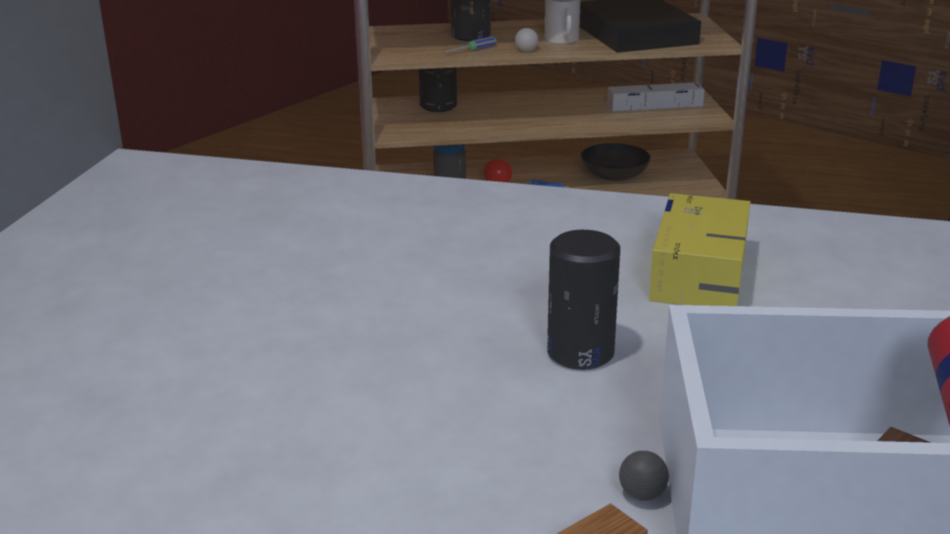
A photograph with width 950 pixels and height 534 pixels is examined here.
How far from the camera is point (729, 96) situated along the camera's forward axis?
11.655 ft

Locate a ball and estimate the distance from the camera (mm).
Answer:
[643, 475], 890 mm

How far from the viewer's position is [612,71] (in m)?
3.787

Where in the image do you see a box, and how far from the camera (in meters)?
[699,251], 1.171 meters

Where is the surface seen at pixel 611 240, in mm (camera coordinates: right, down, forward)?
(127, -25, 1058)

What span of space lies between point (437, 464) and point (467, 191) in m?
0.574

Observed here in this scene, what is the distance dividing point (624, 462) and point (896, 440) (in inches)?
8.46

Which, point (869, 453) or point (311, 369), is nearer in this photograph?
point (869, 453)

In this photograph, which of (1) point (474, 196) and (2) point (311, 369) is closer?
(2) point (311, 369)

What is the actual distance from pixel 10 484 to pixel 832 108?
2892 millimetres

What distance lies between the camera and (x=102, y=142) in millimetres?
1567

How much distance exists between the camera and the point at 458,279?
1.250m

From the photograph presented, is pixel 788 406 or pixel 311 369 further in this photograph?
pixel 311 369

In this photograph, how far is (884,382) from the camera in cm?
96.1

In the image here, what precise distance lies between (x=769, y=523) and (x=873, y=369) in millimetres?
221

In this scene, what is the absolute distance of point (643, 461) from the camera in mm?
895

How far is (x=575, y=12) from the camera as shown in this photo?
2.120 metres

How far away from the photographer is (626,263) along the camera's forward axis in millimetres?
1282

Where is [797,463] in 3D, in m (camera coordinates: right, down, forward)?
(0.222, 0.136, 0.778)
